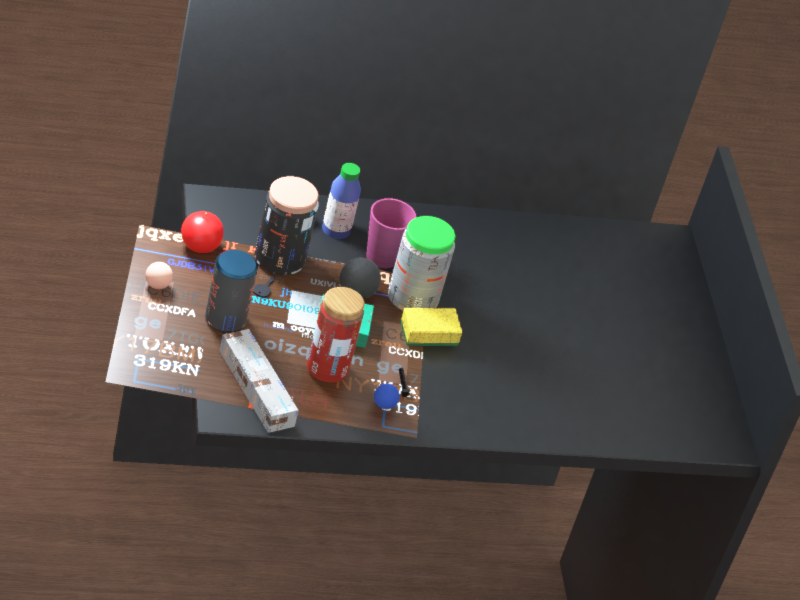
Query: Which is further off, the surface at 120,90 or the bottle near 342,202?
Result: the surface at 120,90
Query: Tell me how far into the scene the box near 258,380 sits, measured from the camera.
Result: roughly 11.3 ft
Query: How much distance separates the camera from the ball near 386,396?
Result: roughly 11.4 ft
Query: depth of the jar near 335,334
Result: roughly 11.3 ft
Query: The surface at 308,454 and the surface at 675,68: which is further from the camera?
Result: the surface at 308,454
Query: I'm trying to figure out how much farther back the surface at 258,579 is than the surface at 359,274. Any idea?
Result: roughly 2.6 ft
